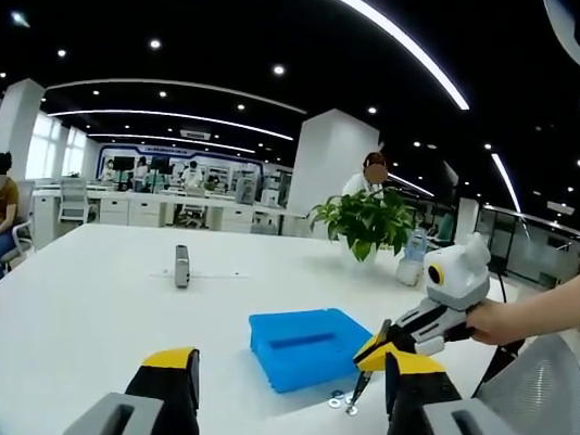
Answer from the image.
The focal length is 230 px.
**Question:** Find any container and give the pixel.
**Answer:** (299, 344)

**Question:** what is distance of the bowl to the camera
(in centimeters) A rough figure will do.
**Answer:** No bowl visible

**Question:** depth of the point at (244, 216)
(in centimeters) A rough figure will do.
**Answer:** About 286cm

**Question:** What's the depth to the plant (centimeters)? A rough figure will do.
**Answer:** About 71cm

